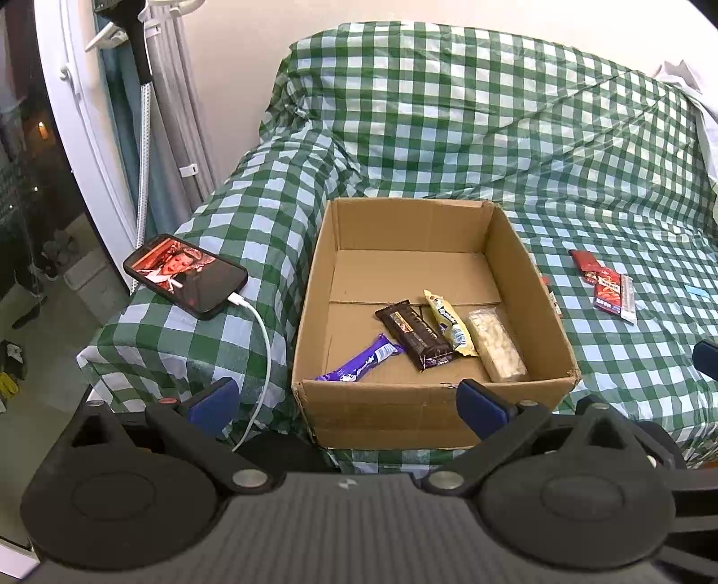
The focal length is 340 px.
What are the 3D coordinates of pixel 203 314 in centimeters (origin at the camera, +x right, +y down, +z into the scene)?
(-14.1, 1.3, 30.0)

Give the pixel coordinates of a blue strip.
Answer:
[696, 292]

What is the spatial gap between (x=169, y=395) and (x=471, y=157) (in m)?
0.754

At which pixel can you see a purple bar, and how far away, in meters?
[359, 359], 0.385 meters

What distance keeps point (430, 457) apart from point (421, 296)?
9.29 inches

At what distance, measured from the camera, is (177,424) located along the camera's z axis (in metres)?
0.077

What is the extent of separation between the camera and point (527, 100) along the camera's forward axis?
0.603 metres

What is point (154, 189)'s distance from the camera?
743 millimetres

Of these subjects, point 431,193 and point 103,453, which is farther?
point 431,193

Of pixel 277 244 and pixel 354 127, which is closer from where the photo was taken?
pixel 277 244

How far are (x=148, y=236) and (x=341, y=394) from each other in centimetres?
82.7

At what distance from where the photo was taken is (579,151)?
62.6 cm

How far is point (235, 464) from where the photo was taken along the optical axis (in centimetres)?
6.3

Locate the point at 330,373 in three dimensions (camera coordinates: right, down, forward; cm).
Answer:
(-2.2, 8.5, 38.2)

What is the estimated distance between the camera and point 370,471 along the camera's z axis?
1.170ft

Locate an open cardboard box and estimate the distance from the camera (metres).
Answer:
[507,251], 0.455 metres

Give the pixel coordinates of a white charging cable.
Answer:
(269, 359)

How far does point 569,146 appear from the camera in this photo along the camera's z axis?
24.45 inches

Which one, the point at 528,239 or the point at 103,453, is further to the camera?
the point at 528,239

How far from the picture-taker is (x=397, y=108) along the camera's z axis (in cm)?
67.0

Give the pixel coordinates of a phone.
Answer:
(186, 272)

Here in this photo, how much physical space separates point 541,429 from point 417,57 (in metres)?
0.797

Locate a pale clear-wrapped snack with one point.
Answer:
(496,346)
